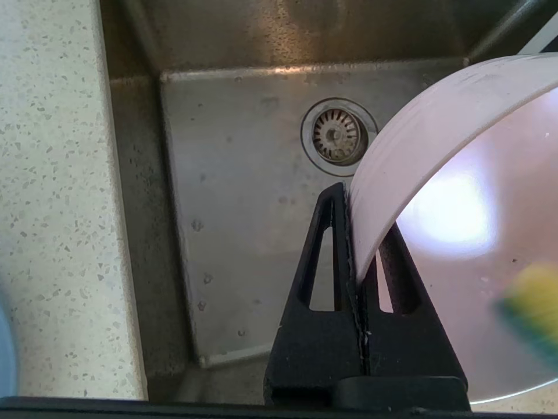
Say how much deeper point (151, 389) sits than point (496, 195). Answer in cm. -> 11.7
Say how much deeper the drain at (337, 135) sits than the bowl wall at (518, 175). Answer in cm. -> 39.3
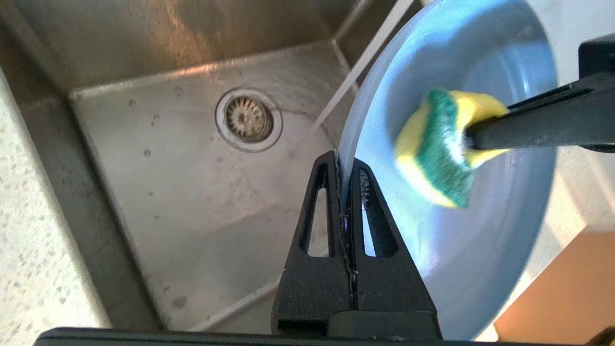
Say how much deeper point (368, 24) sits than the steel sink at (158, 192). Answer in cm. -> 11.5
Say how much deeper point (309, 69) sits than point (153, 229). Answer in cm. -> 17.1
